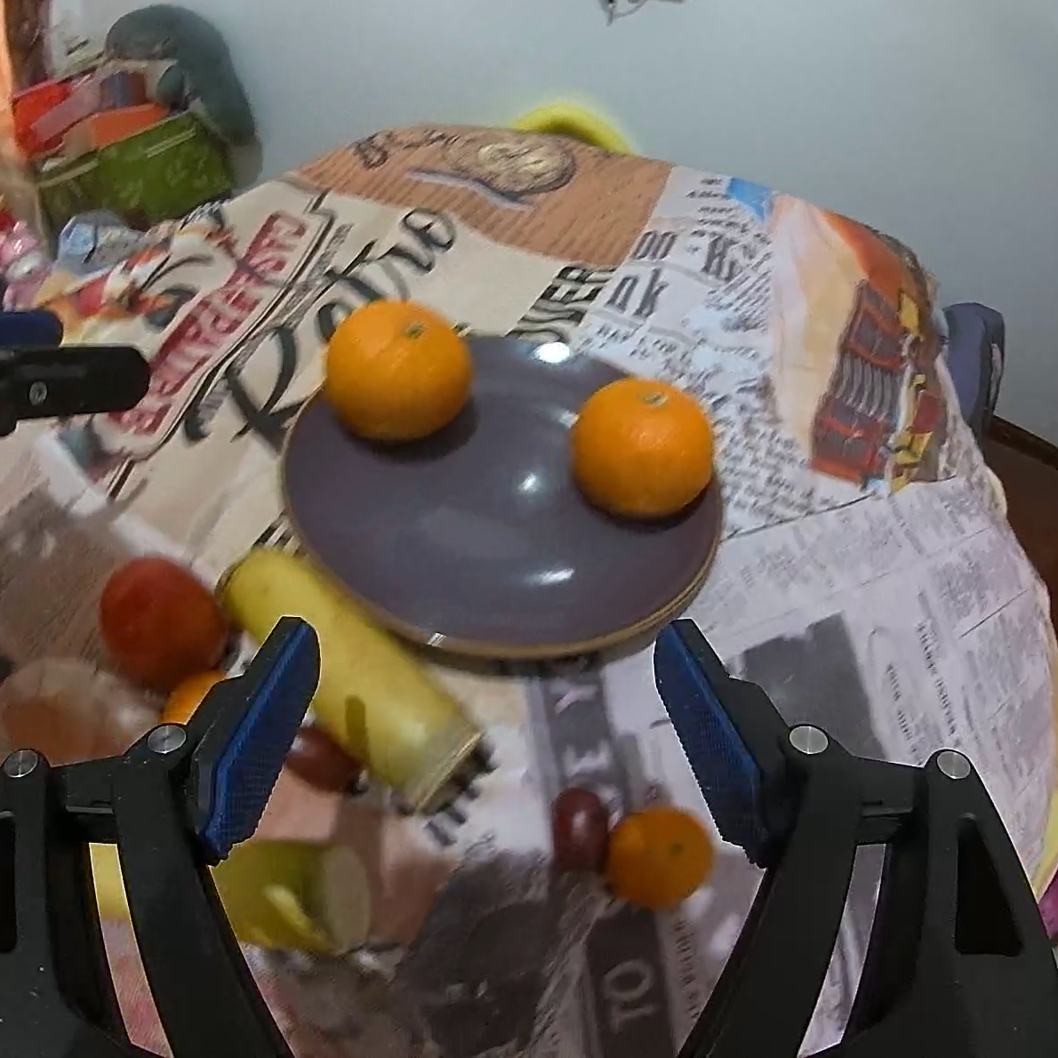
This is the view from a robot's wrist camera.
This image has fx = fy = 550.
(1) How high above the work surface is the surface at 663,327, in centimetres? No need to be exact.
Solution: 0
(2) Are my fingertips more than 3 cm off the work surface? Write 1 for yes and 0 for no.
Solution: 1
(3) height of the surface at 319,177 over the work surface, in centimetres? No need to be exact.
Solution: 3
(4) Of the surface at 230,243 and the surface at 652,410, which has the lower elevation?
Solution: surface at 230,243
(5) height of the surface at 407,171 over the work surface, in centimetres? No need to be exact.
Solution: 3
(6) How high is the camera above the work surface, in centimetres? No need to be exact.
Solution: 19
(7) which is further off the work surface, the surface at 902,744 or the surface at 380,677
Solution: surface at 380,677
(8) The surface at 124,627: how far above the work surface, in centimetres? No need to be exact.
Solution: 3
